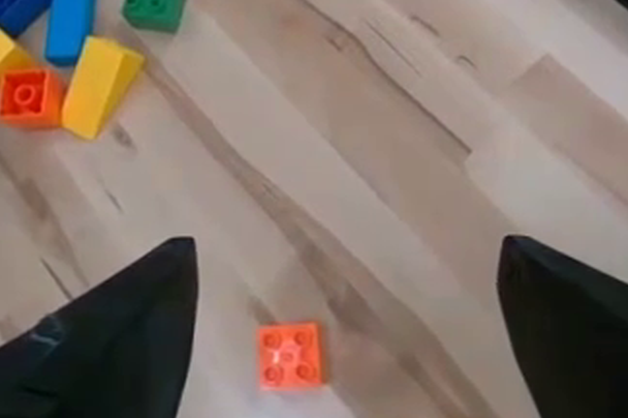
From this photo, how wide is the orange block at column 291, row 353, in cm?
Roughly 3.1 centimeters.
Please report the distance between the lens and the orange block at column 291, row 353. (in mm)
Roughly 323 millimeters.
